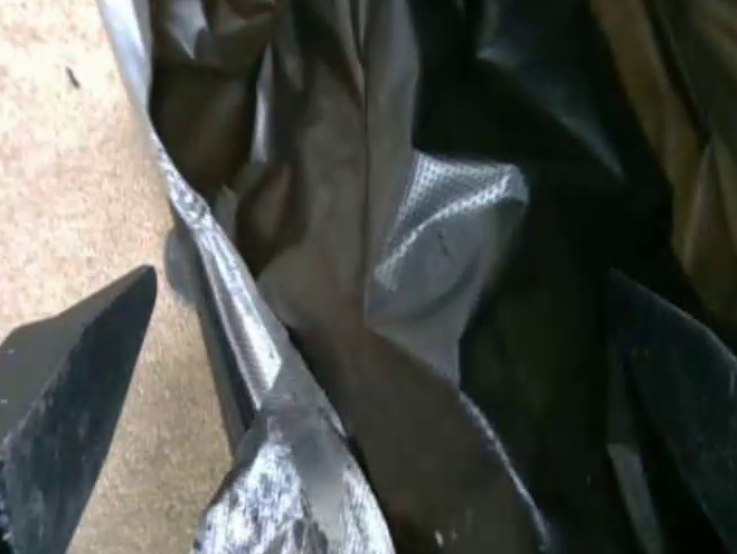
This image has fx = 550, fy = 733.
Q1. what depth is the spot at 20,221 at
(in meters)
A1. 0.341 meters

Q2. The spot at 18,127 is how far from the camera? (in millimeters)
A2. 359 millimeters

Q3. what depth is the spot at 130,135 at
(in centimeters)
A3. 38.5 centimeters

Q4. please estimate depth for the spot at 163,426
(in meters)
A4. 0.333 meters

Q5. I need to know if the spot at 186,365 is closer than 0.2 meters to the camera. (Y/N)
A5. N

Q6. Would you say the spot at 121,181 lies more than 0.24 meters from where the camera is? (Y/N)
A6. Y

